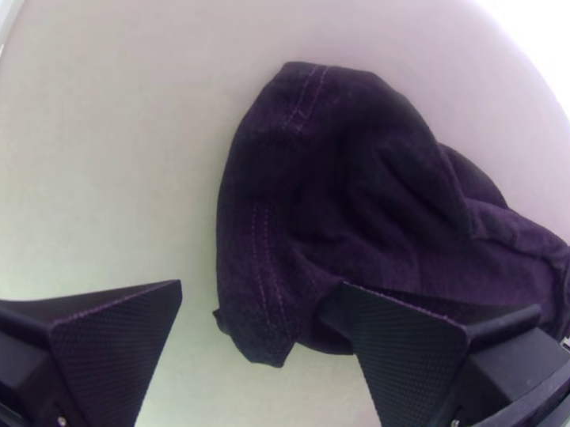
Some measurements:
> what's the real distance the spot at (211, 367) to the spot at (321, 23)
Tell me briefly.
I get 23.3 centimeters.
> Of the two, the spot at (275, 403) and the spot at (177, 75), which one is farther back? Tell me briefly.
Farther: the spot at (275, 403)
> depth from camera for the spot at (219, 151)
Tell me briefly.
I'd say 13.8 centimeters.
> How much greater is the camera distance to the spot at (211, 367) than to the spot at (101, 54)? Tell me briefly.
5.0 centimeters.
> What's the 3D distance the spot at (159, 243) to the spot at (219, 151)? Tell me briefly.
Looks like 6.1 centimeters.
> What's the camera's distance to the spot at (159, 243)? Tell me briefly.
It's 14.0 centimeters away.
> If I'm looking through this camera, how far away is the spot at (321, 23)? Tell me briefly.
Its depth is about 13.4 centimeters.
